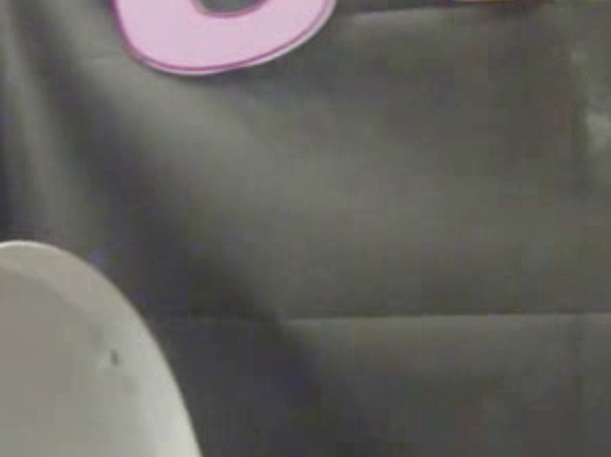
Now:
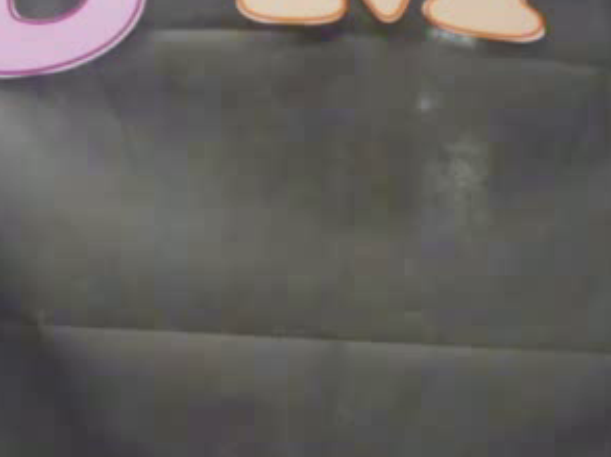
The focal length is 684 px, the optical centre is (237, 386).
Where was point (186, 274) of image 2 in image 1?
[426, 257]
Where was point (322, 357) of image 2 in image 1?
[568, 333]
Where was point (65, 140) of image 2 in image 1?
[278, 132]
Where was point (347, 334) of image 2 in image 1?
[590, 309]
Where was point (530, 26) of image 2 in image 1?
out of view
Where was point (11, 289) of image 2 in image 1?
[248, 283]
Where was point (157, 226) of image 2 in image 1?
[390, 211]
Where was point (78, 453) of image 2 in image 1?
[330, 443]
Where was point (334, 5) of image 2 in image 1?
out of view
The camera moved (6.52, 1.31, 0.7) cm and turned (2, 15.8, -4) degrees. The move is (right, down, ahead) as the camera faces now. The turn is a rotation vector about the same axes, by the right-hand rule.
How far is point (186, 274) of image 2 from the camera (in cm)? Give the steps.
Same point in image 1: (426, 257)
Lens distortion: too large to triangulate
Estimated depth ≈ 70.4 cm
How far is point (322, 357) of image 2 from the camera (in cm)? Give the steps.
Same point in image 1: (568, 333)
Lens distortion: too large to triangulate
Estimated depth ≈ 69.7 cm
